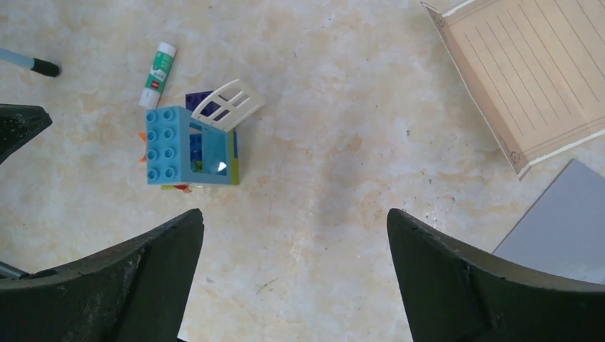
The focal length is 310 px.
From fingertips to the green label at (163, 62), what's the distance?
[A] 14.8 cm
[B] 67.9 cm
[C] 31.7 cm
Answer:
C
